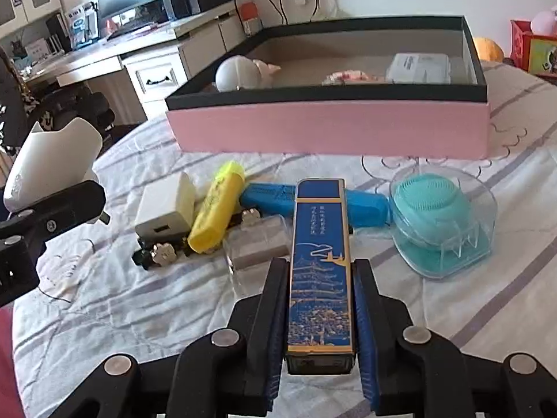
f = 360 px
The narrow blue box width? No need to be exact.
The narrow blue box: about 2 cm.

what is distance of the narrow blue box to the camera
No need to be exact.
It's about 9 cm away.

